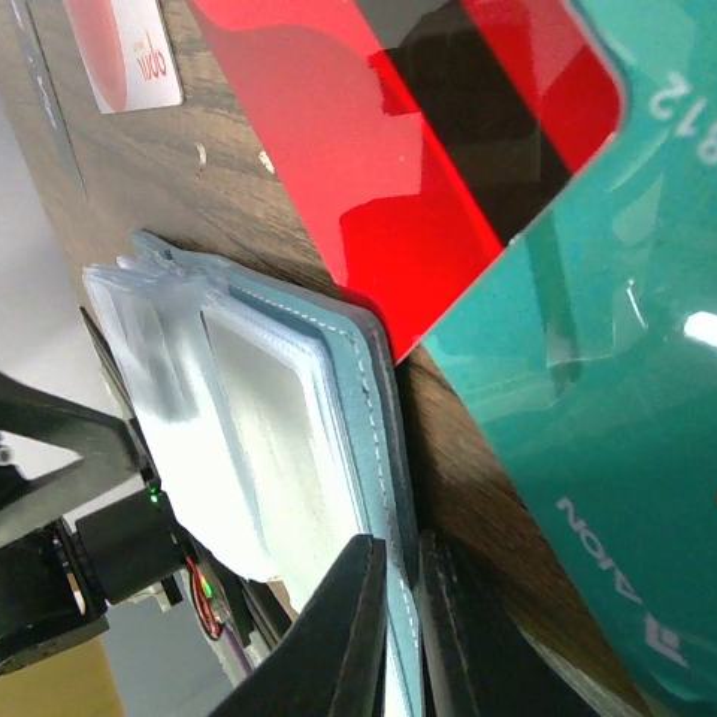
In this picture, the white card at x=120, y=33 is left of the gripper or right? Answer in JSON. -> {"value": "left"}
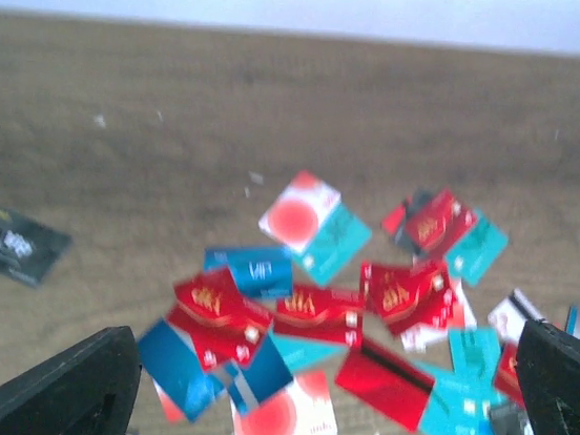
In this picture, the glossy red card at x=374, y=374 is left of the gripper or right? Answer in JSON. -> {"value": "right"}
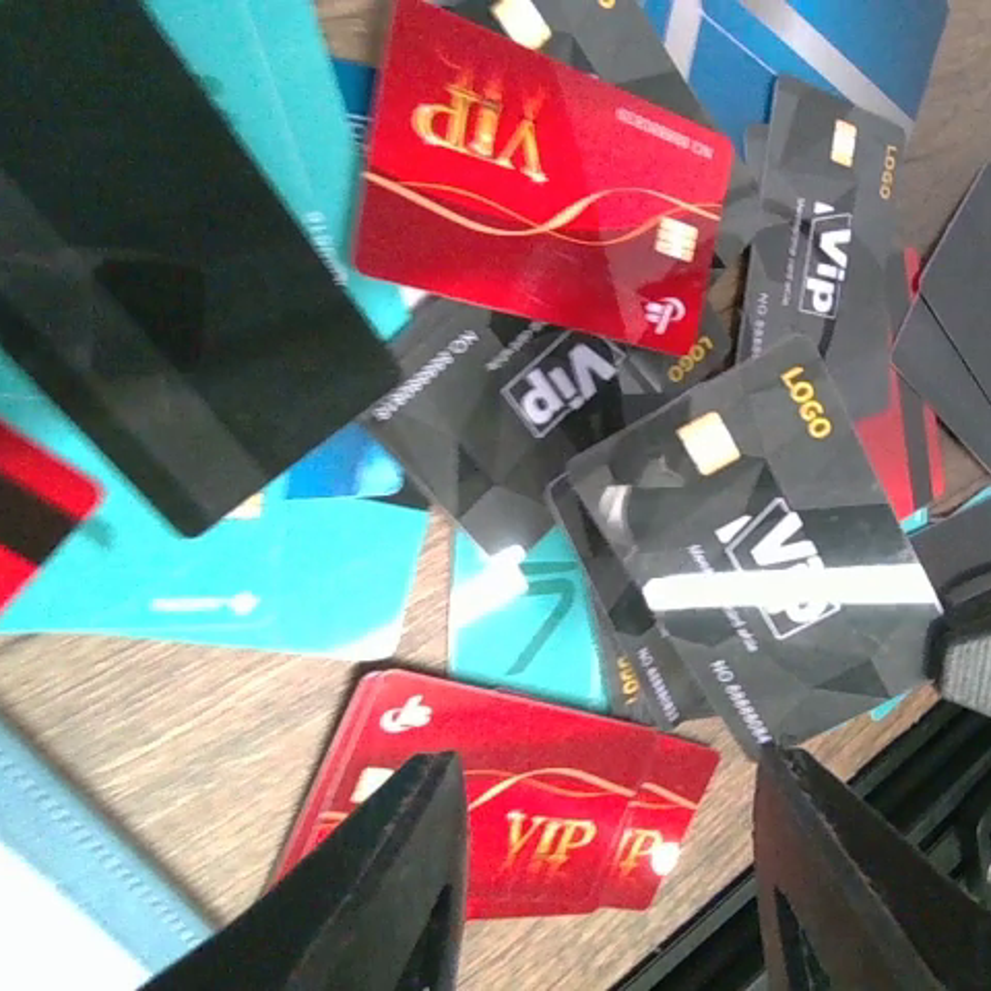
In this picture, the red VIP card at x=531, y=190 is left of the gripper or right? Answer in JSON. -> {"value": "left"}
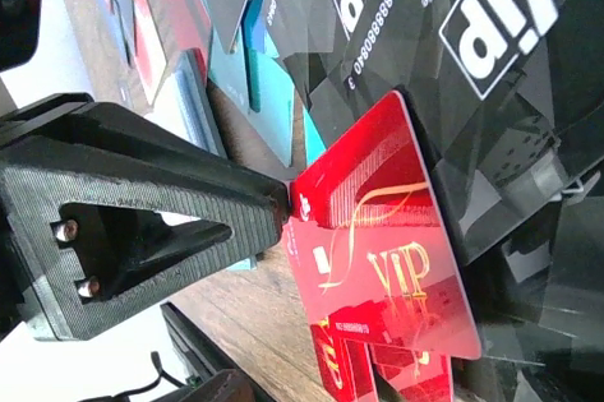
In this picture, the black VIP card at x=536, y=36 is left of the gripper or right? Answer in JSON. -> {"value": "right"}
